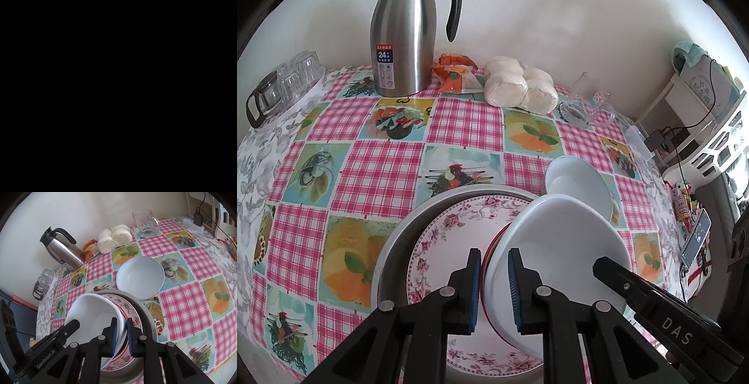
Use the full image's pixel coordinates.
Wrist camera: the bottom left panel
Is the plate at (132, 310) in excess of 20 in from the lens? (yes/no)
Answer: No
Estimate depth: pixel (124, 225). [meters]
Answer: Roughly 0.305 m from the viewpoint.
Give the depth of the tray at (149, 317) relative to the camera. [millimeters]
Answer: Looks like 156 mm.
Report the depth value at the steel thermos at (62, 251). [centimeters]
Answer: About 31.8 cm.
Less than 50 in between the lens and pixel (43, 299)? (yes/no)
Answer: Yes
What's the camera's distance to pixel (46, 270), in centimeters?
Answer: 49.8 cm or so.
